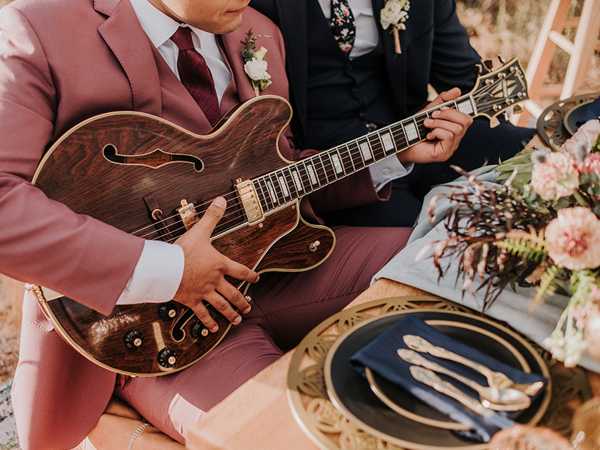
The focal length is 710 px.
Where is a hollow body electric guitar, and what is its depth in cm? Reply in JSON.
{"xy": [185, 183], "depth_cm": 128.1}
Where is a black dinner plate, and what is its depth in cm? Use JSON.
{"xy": [403, 425], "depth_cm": 86.8}
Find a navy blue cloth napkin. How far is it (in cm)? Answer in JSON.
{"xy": [438, 400], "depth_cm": 88.5}
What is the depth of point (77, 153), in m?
1.189
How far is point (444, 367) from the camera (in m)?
0.929
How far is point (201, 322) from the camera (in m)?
1.284
